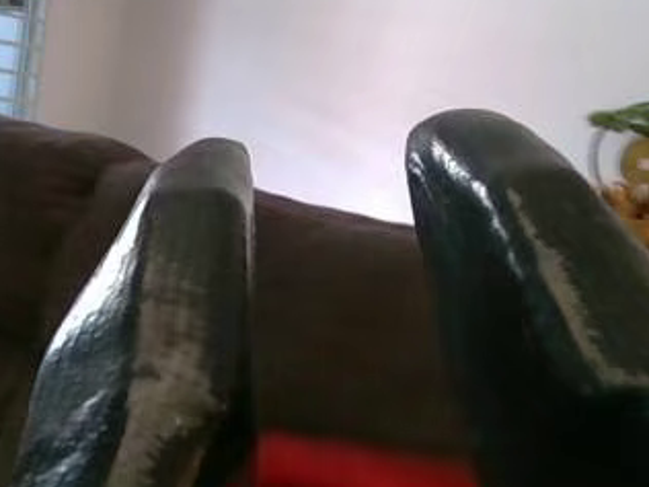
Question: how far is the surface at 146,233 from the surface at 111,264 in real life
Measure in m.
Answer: 0.004 meters.

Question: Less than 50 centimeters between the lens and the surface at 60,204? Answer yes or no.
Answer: No.

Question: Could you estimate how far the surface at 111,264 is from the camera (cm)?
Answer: 7.0 centimeters.

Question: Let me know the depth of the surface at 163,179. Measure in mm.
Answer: 78 millimeters.

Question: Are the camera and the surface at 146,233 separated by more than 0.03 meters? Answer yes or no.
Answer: Yes.

